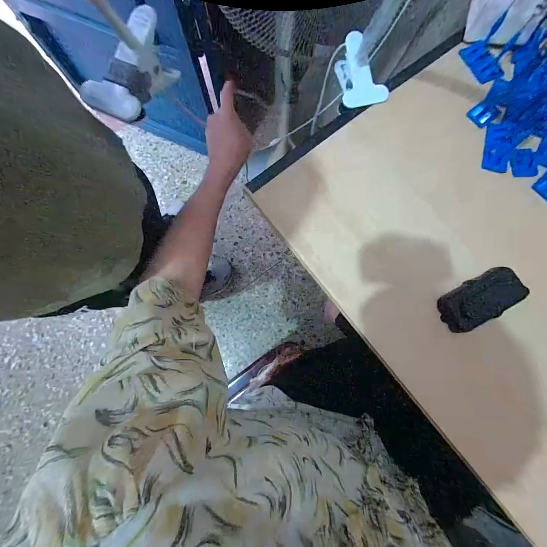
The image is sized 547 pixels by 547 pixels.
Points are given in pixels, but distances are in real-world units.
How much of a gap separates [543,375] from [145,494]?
0.46 meters

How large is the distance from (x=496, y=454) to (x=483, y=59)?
1.941 feet

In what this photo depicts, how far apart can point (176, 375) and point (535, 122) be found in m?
0.60

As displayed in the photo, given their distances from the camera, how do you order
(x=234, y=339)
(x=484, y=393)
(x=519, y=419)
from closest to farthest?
1. (x=519, y=419)
2. (x=484, y=393)
3. (x=234, y=339)

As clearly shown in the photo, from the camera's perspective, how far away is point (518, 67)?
16.32 inches

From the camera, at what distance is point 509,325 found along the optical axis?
0.36 m

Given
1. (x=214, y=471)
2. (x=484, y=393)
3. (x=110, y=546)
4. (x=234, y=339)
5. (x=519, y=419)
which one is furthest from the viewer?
(x=234, y=339)

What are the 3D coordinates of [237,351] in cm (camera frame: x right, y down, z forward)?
(-14.1, 30.8, 104.2)

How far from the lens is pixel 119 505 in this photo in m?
0.13

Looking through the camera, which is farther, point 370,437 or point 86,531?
point 370,437

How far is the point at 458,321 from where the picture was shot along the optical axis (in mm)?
334

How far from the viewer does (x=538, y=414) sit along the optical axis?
33.6 centimetres

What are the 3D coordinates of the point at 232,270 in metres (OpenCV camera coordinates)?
(-0.175, -0.011, 1.119)

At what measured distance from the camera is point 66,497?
128 mm

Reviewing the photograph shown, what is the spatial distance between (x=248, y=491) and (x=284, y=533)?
3.3 cm

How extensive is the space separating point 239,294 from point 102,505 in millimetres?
980

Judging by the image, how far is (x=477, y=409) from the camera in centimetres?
39.2

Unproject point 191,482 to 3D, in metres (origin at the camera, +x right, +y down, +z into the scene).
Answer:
(-0.048, 0.122, 0.153)

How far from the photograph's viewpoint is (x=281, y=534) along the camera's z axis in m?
0.17

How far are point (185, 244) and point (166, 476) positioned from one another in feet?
0.94

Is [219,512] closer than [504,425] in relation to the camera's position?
Yes

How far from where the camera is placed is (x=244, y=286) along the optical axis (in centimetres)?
111.0
